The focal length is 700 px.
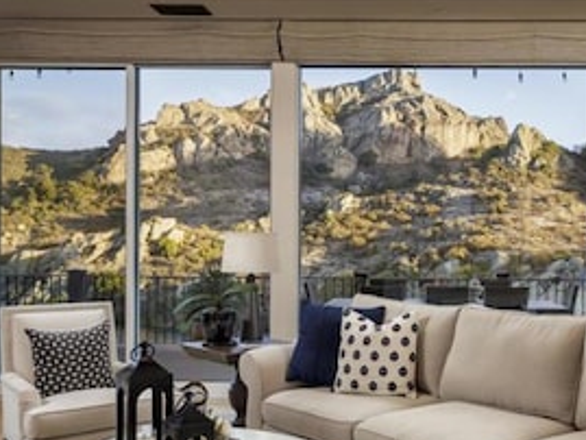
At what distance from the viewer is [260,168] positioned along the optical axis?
17.0 ft

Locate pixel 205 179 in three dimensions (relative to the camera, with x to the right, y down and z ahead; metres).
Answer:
(-0.60, -0.28, 5.28)

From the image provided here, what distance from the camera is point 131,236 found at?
5.30 metres

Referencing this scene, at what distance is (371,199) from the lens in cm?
515

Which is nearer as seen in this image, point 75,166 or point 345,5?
point 345,5

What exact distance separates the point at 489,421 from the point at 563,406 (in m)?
0.31

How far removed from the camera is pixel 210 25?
4953 millimetres

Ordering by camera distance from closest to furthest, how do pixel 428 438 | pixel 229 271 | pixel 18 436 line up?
1. pixel 428 438
2. pixel 18 436
3. pixel 229 271

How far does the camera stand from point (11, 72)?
5.53 m

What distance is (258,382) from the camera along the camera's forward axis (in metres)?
3.47

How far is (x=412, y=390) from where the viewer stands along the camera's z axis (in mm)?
3187

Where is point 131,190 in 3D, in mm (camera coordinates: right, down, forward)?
(-1108, -195, 5298)

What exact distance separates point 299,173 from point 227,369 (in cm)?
155

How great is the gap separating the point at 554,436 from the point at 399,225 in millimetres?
2755

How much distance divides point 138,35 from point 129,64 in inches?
11.3

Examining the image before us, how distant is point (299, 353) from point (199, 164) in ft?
7.18

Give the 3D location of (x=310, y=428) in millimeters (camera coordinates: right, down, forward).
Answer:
(84, 911, 3056)

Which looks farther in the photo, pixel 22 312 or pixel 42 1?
pixel 42 1

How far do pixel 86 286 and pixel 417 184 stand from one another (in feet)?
8.24

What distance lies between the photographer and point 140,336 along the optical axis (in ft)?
17.4

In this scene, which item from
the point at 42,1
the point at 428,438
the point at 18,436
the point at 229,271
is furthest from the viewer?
the point at 42,1

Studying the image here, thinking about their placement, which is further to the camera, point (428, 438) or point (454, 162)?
point (454, 162)

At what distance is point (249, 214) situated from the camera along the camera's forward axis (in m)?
5.18
